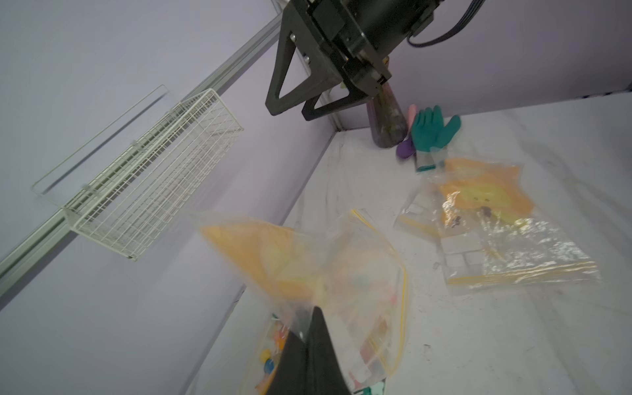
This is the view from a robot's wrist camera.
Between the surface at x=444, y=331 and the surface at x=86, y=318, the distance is 24.1 inches.
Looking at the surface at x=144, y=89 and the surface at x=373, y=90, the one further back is the surface at x=144, y=89.
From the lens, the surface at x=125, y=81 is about 15.9 inches away.
